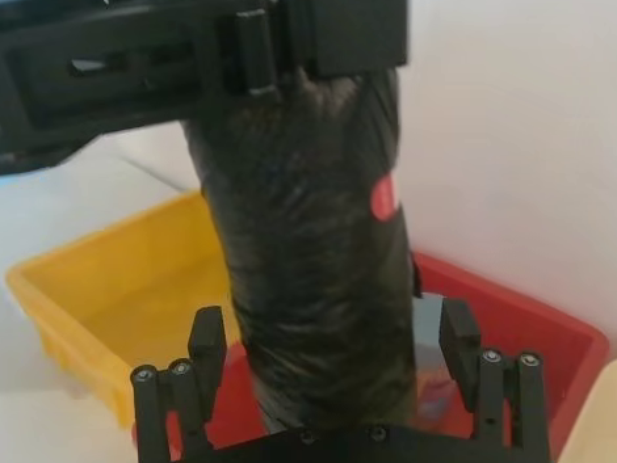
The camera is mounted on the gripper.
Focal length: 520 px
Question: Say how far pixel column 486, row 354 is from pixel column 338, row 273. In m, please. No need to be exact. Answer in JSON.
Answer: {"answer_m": 0.05}

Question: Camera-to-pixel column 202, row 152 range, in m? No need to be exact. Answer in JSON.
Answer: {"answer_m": 0.13}

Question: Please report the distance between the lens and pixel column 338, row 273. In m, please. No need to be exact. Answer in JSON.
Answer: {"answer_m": 0.13}

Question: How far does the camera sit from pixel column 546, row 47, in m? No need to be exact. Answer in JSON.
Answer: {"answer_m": 0.30}

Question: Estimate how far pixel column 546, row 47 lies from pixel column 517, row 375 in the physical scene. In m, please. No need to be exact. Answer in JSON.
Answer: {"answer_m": 0.25}

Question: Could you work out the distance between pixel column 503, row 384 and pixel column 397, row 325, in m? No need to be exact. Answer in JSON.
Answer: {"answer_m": 0.03}

